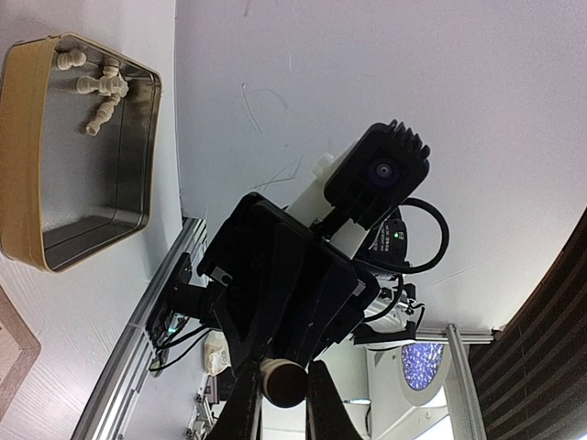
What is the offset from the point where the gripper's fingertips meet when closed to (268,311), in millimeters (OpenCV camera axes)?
(-6, -14, 29)

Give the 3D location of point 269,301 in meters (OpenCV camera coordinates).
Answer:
(-0.007, 0.036, 0.126)

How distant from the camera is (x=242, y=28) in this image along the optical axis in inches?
17.61

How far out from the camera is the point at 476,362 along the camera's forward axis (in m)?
2.246

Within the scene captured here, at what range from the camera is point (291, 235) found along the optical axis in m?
0.157

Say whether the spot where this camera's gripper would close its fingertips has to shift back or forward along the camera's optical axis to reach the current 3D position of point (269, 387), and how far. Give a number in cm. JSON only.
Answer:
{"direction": "back", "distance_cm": 1.7}

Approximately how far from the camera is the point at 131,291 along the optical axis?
0.427m

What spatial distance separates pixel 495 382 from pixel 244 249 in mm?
2820

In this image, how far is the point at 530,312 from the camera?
68.58 inches

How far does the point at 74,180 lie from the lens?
27.0 cm

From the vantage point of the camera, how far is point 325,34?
1.460 feet

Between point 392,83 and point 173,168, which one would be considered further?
point 173,168

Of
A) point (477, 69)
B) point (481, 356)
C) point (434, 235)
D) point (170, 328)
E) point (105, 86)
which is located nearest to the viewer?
point (105, 86)

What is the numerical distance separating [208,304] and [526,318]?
94.55 inches

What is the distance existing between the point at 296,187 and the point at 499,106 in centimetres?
43.0

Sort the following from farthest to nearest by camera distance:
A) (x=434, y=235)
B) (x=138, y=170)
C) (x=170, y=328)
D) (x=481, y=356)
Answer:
(x=481, y=356) > (x=434, y=235) > (x=170, y=328) > (x=138, y=170)

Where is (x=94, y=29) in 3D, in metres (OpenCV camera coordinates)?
(-0.197, -0.191, 0.242)

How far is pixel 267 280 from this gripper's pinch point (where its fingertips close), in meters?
0.049

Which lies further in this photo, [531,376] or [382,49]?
[531,376]

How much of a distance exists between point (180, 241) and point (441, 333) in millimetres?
771

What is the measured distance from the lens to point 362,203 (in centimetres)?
16.3

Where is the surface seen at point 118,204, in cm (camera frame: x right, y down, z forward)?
(-20.7, -1.2, 35.2)

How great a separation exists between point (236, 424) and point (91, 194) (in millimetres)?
325

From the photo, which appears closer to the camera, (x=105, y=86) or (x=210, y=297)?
(x=105, y=86)

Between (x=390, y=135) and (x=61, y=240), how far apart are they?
303 millimetres

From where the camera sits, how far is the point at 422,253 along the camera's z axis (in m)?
0.660

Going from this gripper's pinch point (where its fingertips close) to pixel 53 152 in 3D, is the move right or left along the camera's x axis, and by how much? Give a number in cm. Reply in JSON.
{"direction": "left", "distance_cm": 21.4}
